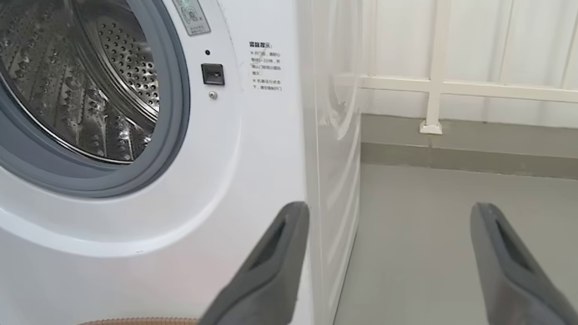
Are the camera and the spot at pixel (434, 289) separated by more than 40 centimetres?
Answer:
yes
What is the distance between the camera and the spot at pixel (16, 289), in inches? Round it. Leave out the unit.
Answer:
27
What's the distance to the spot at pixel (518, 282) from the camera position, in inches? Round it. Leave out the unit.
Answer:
3
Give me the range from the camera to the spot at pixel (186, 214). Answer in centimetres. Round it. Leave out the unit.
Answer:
56
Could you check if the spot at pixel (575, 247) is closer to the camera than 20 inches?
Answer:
no
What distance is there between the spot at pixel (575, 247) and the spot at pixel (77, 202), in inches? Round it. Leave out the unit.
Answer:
39
